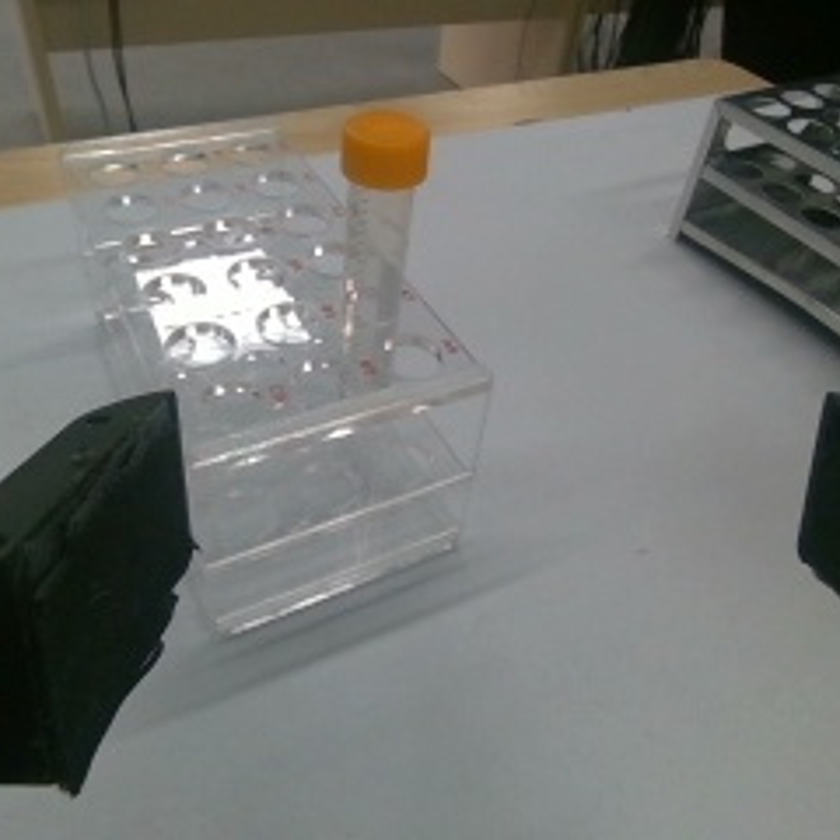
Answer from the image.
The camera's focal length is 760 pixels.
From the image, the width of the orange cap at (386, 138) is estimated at 0.8 inches.
